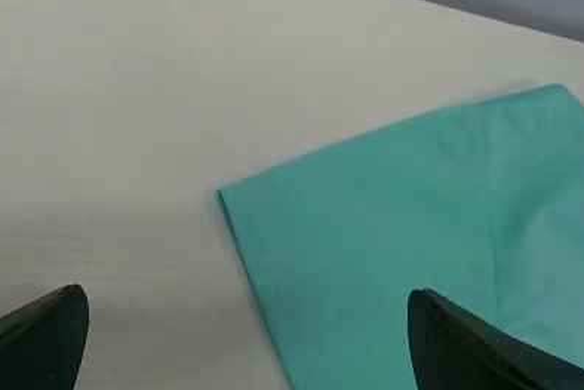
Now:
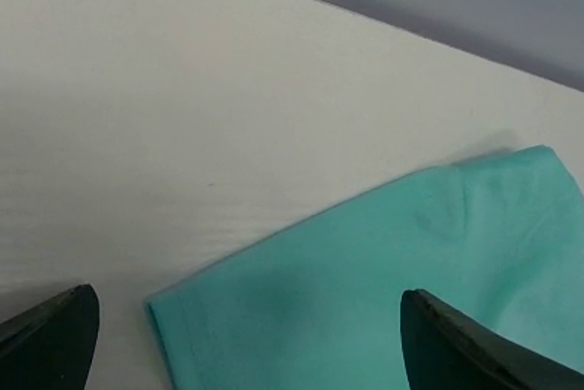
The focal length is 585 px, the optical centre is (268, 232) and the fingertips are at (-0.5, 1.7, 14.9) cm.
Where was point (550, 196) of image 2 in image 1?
[567, 125]
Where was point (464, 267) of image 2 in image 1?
[490, 186]
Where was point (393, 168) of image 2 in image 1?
[416, 106]
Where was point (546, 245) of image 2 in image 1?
[568, 167]
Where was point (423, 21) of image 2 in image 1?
out of view
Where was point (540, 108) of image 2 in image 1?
[552, 57]
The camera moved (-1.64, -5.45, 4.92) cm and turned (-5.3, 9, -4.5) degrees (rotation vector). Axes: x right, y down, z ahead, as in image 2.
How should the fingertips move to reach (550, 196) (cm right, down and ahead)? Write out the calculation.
In image 1: (567, 125)
Lens distortion: small
Corrected for the turn = (567, 125) rotated by (5.3, -9, 4.5) degrees = (472, 96)
Parallax in y = 96 - 196 = -100 px
Pixels from centre = 96 - 232 = -136 px
Depth = (focal length * move down - pixels from centre * move ahead) / parallax = (585 * (-5.45) - (-136) * 4.92) / (-100) = (-3188.25 - (-669.12)) / (-100) = -2519.13 / (-100) = 25.2 cm
Right of the camera ≈ 12.3 cm
Down from the camera ≈ -1.5 cm
Offset = (right, down, depth) - fingertips = (12.3, -1.5, 25.2) - (-0.5, 1.7, 14.9) = (12.8, -3.2, 10.3) cm
Between the fingers? no
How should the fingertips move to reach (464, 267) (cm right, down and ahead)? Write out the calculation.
In image 1: (490, 186)
Lens distortion: small
Corrected for the turn = (490, 186) rotated by (5.3, -9, 4.5) degrees = (397, 148)
Parallax in y = 148 - 267 = -119 px
Pixels from centre = 148 - 232 = -84 px
Depth = (focal length * move down - pixels from centre * move ahead) / parallax = (585 * (-5.45) - (-84) * 4.92) / (-119) = (-3188.25 - (-413.28)) / (-119) = -2774.97 / (-119) = 23.3 cm
Right of the camera = (x - centre x) * depth / focal length = (464 - 268) * 23.3 / 585 = 7.8 cm
Down from the camera = (y - centre y) * depth / focal length = (267 - 232) * 23.3 / 585 = 1.4 cm
Offset = (right, down, depth) - fingertips = (7.8, 1.4, 23.3) - (-0.5, 1.7, 14.9) = (8.3, -0.3, 8.4) cm
Between the fingers? no
